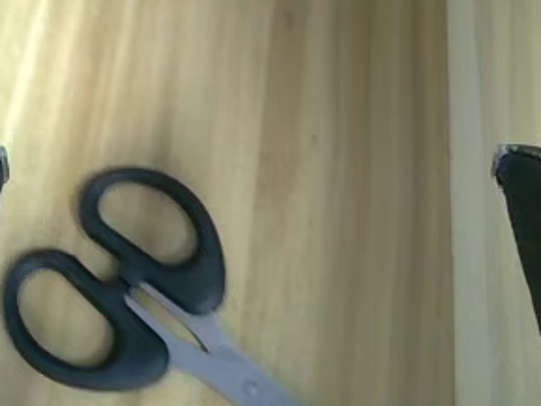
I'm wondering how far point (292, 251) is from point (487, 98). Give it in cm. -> They're about 7.8cm apart.
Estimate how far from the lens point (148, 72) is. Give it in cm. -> The camera is 23.7cm from point (148, 72).
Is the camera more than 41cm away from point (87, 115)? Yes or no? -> no
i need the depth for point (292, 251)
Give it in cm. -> About 21.9cm from the camera.
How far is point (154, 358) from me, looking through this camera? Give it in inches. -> About 8.1in from the camera.
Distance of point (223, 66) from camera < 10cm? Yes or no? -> no
